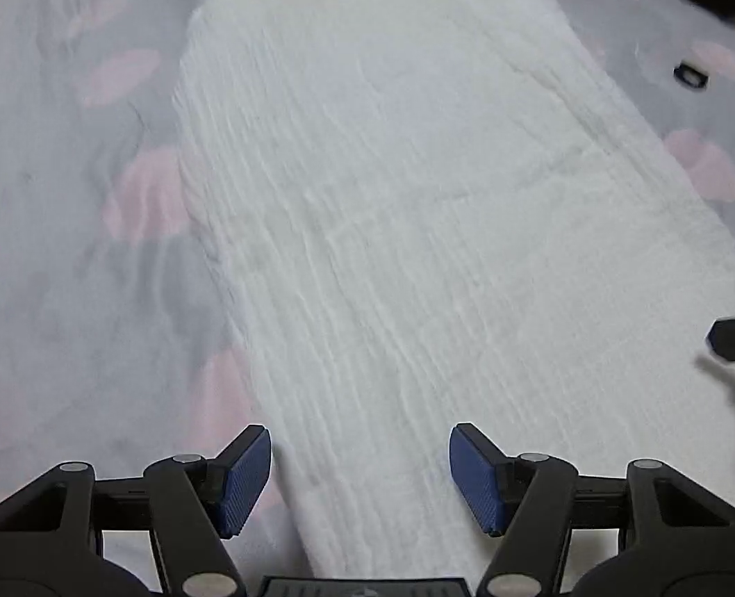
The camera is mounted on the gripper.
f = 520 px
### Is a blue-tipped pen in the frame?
no

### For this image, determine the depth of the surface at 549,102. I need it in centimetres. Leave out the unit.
29.6

